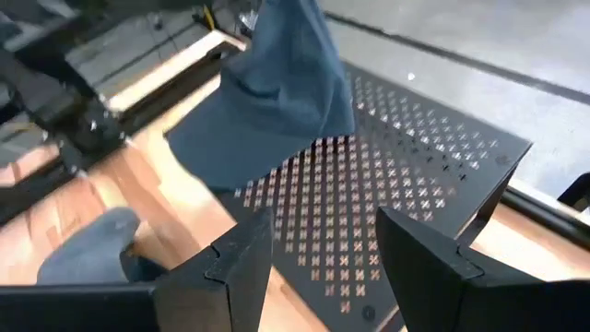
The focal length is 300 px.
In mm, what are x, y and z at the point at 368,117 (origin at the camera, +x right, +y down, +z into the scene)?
(71, -52, 314)

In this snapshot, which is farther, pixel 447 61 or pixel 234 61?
pixel 447 61

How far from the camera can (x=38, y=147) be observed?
2.256 ft

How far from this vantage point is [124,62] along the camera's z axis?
2.750 metres

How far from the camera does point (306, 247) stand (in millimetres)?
246

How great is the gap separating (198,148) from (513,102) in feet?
5.637

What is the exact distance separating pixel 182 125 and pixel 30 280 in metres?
0.422

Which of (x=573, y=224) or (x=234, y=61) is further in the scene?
(x=573, y=224)

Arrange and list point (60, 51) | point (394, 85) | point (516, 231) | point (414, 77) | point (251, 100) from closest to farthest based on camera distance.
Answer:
1. point (251, 100)
2. point (394, 85)
3. point (516, 231)
4. point (60, 51)
5. point (414, 77)

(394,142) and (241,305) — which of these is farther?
(394,142)

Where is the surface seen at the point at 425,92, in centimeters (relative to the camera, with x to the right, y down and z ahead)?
(70.4, -42.0, 168.4)

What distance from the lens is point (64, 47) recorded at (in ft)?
2.596

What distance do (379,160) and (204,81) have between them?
546mm

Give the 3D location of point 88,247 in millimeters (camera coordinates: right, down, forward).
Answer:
(-247, 93, 343)

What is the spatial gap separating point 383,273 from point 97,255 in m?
0.308

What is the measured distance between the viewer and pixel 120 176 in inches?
22.65

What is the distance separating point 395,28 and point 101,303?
242.2 centimetres

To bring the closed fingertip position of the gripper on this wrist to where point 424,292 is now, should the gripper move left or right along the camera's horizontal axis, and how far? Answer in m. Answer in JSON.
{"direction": "right", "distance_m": 0.020}

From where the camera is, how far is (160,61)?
2635 mm

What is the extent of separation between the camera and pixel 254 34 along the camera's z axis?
27.0cm

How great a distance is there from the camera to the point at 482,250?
361 mm

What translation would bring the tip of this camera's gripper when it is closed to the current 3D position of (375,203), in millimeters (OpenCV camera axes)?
(53, 13, 146)

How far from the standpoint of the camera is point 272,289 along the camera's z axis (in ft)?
1.273

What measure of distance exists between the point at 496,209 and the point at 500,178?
0.572ft

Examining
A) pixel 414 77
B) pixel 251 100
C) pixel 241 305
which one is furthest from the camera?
pixel 414 77

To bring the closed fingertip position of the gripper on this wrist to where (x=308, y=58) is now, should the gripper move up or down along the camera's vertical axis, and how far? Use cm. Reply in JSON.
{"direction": "up", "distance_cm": 11.5}

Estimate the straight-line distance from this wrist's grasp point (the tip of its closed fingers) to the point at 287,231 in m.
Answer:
0.155
